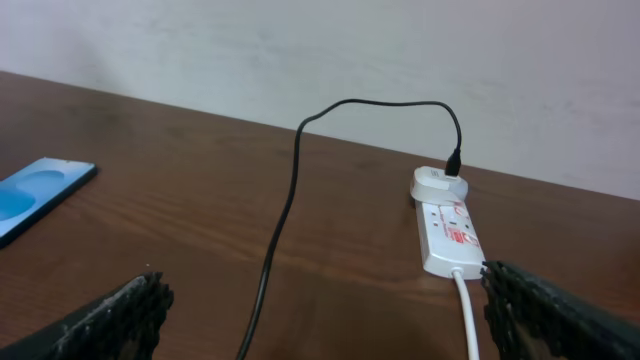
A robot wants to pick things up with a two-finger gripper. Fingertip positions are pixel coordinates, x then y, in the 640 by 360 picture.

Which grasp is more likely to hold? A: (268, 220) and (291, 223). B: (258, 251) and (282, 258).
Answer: B

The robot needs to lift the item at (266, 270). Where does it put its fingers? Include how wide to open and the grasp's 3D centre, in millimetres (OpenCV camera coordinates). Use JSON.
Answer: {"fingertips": [[256, 257], [283, 261]], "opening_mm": 28, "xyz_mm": [-48, 82, 329]}

